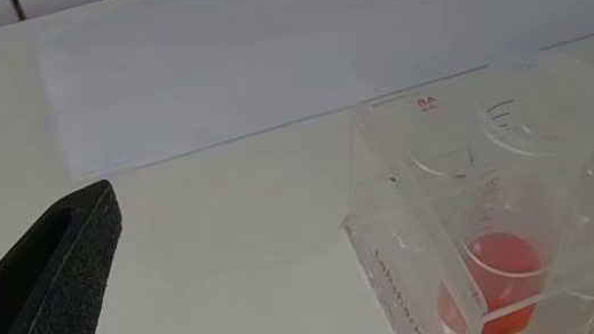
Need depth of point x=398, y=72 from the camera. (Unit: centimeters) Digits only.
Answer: 34.3
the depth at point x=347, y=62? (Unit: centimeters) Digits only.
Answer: 34.8
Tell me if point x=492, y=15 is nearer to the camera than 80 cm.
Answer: Yes.
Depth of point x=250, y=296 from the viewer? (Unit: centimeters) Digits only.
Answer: 27.7
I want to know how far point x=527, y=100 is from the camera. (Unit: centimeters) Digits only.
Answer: 21.3
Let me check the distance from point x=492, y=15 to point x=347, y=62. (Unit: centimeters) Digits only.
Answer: 7.8
